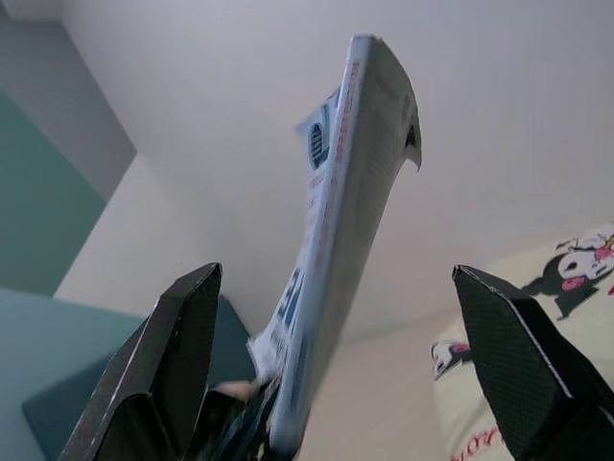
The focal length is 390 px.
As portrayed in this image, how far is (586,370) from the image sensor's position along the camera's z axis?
7.0 centimetres

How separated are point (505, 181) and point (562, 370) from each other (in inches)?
34.76

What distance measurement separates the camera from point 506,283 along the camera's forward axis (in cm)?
9.7

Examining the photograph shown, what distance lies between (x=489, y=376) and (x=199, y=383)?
68mm

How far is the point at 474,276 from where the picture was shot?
10.1 centimetres

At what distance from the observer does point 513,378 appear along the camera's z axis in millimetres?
82

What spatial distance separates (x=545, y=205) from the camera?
0.823 m

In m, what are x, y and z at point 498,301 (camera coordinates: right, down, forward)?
(0.044, 0.017, 0.088)

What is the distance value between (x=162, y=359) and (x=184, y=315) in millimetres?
12

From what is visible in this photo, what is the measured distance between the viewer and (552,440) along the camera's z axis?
72mm

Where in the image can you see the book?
[336,240]

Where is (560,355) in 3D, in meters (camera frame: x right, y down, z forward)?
(0.048, 0.024, 0.073)

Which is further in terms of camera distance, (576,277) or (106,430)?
(576,277)

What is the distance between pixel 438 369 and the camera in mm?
617

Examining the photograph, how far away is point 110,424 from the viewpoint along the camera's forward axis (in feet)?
0.198

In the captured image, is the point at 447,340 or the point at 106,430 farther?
the point at 447,340

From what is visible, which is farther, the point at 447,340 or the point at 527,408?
the point at 447,340

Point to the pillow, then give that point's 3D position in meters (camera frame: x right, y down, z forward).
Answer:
[568, 348], at (0.050, 0.023, 0.074)
